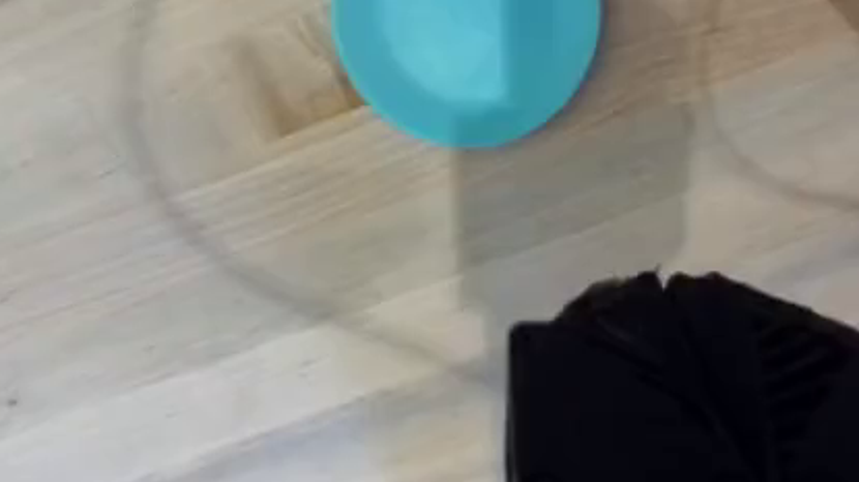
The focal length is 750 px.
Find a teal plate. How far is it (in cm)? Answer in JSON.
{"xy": [466, 3], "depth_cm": 32.4}
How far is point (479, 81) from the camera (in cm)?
33.5
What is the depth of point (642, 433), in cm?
13.9
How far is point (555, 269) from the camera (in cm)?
37.0
